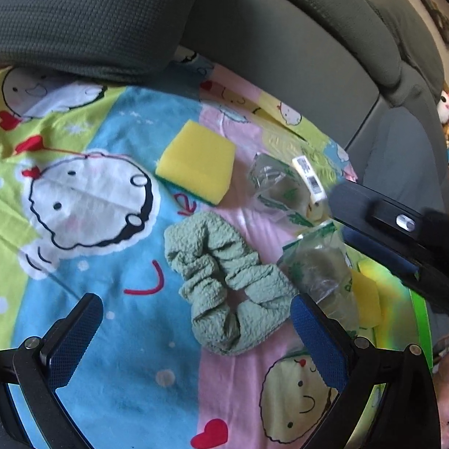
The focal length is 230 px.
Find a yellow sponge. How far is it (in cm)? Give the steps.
Pixel: (196, 161)
Edges: (168, 145), (230, 176)
Size in the image = sqrt((230 - 168)^2 + (176 - 145)^2) = 69 px
Real size: about 6.5 cm
Depth = focal length * real size / size in the image = 230 * 6.5 / 69 = 21.7 cm
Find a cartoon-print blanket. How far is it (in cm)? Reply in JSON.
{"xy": [38, 203], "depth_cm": 14.0}
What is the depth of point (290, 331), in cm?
18.0
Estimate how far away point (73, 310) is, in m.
0.084
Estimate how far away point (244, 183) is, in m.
0.268
